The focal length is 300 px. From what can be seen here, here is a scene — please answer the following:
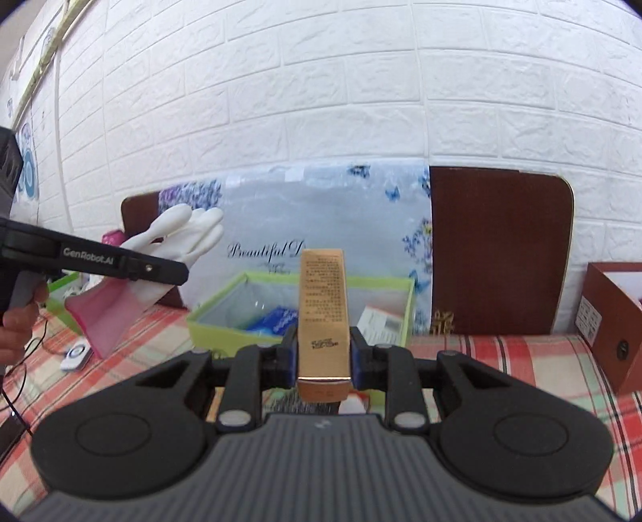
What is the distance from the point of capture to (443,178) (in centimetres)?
34.5

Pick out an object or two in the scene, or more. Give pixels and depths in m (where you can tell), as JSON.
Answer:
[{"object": "brown board", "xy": [498, 249], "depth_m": 0.348}, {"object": "open lime-green box", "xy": [225, 321]}, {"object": "floral bedding pack", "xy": [321, 213], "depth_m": 0.412}, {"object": "open red-brown box", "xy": [610, 321]}, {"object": "glove", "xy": [177, 237]}, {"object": "slim gold carton", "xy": [323, 313], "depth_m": 0.134}]

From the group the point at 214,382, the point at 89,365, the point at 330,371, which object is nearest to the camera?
the point at 214,382

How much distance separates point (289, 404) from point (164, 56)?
2.041 feet

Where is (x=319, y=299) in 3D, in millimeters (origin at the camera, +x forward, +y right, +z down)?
(140, -1, 19)

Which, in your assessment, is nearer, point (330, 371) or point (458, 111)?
point (330, 371)

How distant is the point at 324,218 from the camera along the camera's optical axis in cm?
41.4

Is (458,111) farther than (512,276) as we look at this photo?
No

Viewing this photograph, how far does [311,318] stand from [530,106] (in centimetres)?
39.6

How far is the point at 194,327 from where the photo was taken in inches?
13.80

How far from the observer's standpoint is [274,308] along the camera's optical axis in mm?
461

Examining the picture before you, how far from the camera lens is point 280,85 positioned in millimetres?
386

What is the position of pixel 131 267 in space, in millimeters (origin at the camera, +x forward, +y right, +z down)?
(131, -97, 4)

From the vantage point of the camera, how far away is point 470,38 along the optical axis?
0.279m

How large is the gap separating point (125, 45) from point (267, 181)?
0.523m

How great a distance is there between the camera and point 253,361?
85 mm

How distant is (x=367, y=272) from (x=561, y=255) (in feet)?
0.945

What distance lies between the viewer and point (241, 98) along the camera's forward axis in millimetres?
411
